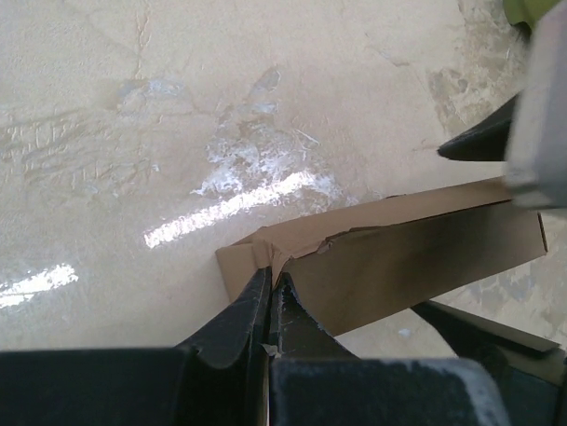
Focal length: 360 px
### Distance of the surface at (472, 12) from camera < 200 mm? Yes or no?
No

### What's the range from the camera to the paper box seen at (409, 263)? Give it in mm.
182 mm

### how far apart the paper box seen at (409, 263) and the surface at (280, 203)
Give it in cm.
11.0 cm

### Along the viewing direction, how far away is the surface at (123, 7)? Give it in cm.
25.3 cm

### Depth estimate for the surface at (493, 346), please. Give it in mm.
133 mm

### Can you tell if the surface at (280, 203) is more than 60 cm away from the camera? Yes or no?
No

